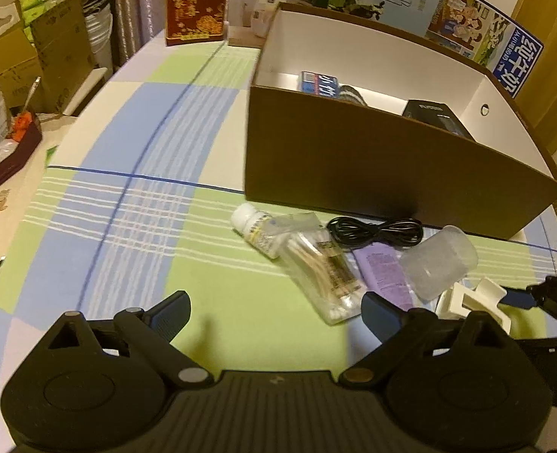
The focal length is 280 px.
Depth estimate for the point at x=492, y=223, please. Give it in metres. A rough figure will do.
0.25 m
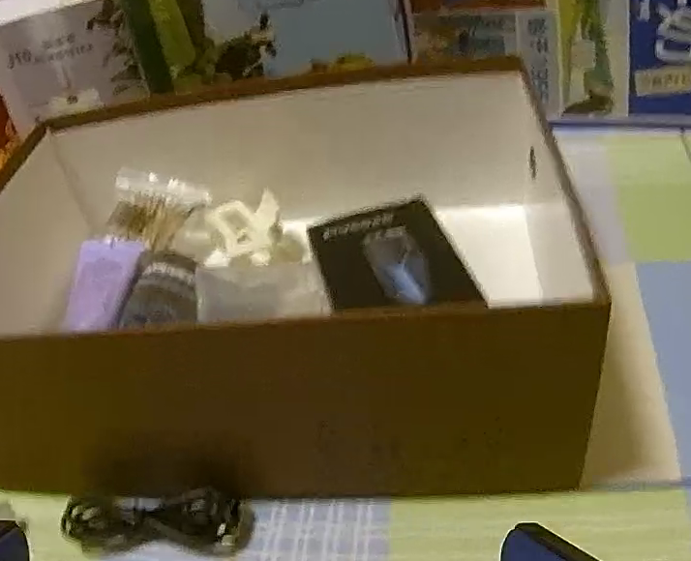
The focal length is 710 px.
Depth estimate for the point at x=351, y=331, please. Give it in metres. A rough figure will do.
0.27 m
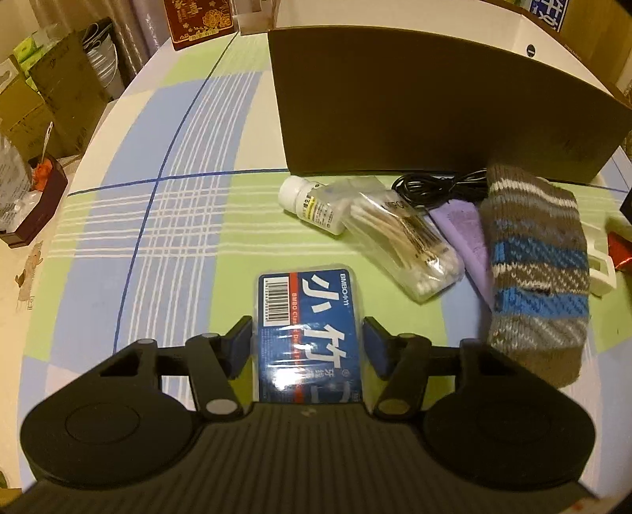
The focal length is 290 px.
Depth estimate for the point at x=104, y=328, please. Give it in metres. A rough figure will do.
0.17 m
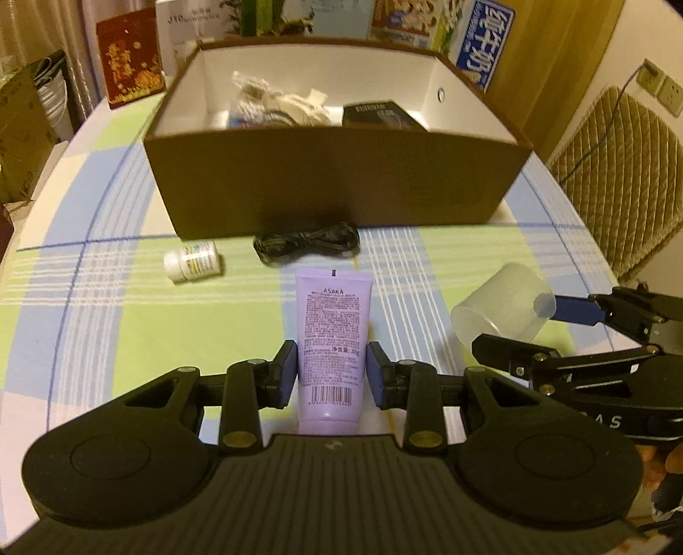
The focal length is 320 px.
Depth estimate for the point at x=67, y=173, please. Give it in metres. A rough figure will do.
0.31 m
